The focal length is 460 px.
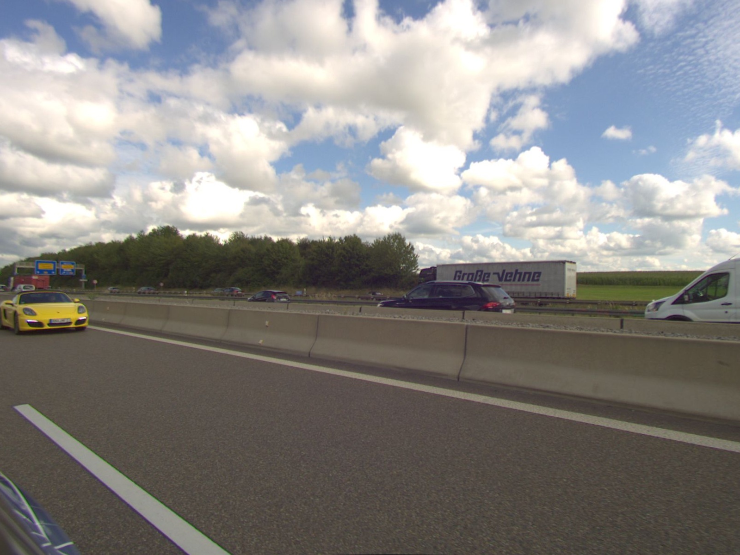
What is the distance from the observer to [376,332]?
8.15 metres

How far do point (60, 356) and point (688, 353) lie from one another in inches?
435

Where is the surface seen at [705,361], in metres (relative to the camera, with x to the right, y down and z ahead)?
(3.59, 0.87, 4.76)

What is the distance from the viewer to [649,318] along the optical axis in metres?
8.12

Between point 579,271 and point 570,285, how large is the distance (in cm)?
137

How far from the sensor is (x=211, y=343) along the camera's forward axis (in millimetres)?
11592

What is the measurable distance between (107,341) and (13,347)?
6.37ft

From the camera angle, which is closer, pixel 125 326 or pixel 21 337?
pixel 21 337

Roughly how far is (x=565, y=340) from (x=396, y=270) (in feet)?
187

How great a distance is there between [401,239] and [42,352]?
54.1 m

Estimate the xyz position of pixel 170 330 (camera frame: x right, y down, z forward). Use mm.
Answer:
(-5697, 1470, 13554)

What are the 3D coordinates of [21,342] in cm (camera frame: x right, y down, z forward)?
(-914, 164, 1259)

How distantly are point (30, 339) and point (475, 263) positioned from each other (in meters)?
37.5

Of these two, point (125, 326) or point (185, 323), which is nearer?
point (185, 323)

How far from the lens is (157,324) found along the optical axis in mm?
14430

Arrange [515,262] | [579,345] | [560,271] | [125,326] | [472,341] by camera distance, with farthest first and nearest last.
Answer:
[515,262] > [560,271] > [125,326] > [472,341] > [579,345]

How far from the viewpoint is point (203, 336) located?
1222 centimetres

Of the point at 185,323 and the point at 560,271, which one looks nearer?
the point at 185,323

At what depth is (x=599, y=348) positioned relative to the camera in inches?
219

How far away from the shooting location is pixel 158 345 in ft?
37.7

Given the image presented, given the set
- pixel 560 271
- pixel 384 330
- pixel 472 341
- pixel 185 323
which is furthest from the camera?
pixel 560 271

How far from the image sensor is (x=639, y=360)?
5.21m

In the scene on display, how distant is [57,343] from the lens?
12074 millimetres
